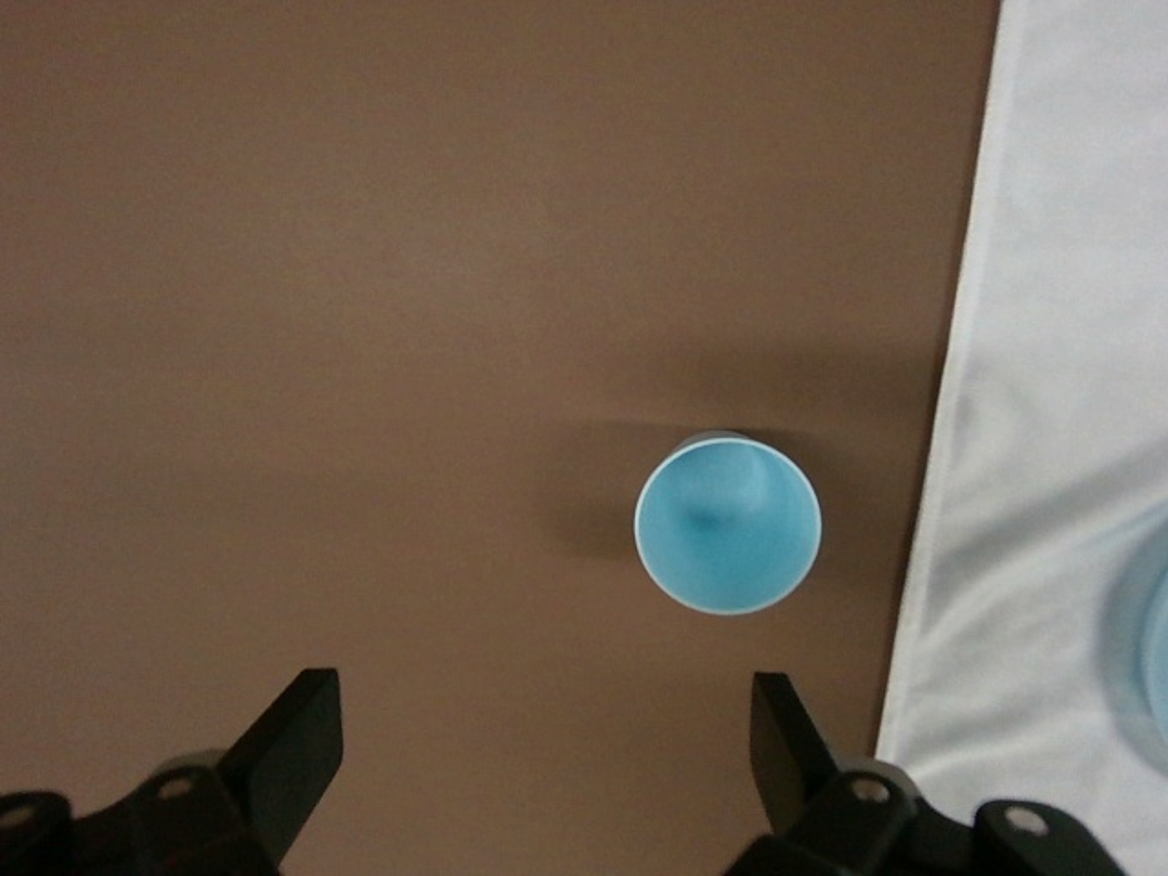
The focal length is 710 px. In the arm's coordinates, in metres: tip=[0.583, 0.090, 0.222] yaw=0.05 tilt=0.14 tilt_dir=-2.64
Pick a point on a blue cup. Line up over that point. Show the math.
Blue cup: pixel (727, 524)
Going straight down, the gripper lands at: (620, 501)
Gap right in the image: about 0.056 m
Gap up in the image: about -0.012 m
Image right, in the arm's axes = (cos(yaw), sin(yaw)) = (cos(0.05), sin(0.05)) = (0.999, 0.050)
Image up, in the arm's axes = (-sin(yaw), cos(yaw)) = (-0.050, 0.999)
Move = gap right * image right + gap up * image up = 0.056 * (0.999, 0.050) + (-0.012) * (-0.050, 0.999) = (0.057, -0.009) m
New position = tip + move = (0.583, 0.090) + (0.057, -0.009) = (0.640, 0.081) m
Distance to move = sqrt(0.057^2 + (-0.009)^2) = 0.058 m
Lined up to begin with (within 0.02 m)? 0.058 >= 0.02, so no
